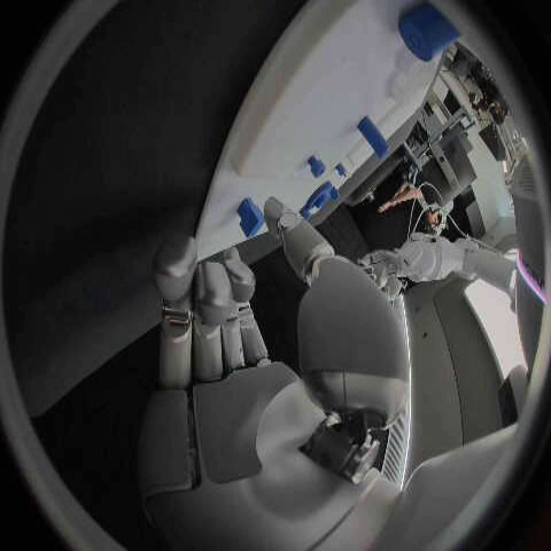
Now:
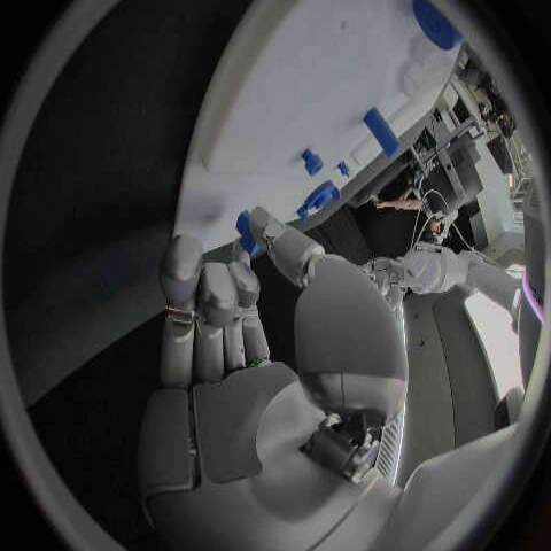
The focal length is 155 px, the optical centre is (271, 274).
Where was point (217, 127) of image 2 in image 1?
[249, 141]
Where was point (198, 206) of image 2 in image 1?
[221, 207]
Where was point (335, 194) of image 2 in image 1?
[333, 194]
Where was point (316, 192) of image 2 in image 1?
[316, 192]
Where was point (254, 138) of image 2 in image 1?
[274, 149]
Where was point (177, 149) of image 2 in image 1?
[210, 157]
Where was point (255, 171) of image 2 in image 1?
[272, 176]
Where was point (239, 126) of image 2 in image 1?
[266, 141]
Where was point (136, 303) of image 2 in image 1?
[152, 305]
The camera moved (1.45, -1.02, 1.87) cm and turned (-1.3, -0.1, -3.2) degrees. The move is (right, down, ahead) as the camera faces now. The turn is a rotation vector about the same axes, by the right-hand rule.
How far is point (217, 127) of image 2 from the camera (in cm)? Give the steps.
In image 1: (249, 141)
Lens distortion: too large to triangulate
Depth ≈ 5.2 cm
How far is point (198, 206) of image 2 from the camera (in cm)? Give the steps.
In image 1: (221, 207)
Lens distortion: too large to triangulate
Depth ≈ 10.3 cm
